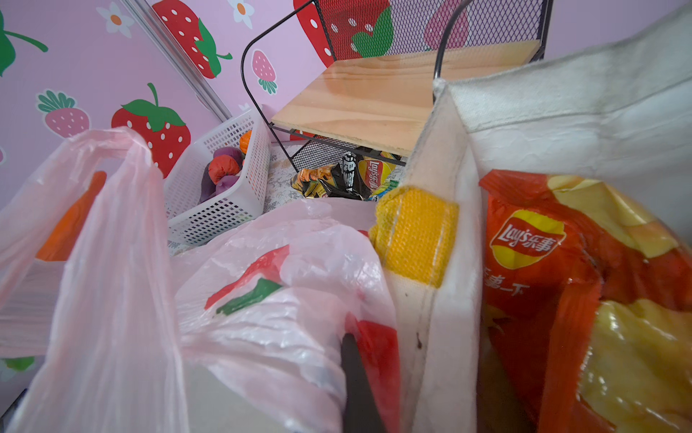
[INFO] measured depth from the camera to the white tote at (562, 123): 117 millimeters.
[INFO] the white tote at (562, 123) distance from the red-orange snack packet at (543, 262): 70 millimeters.
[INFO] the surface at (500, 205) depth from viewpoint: 126 millimeters.
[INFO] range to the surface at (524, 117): 120 millimeters.
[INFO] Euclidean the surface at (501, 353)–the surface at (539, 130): 147 millimeters.
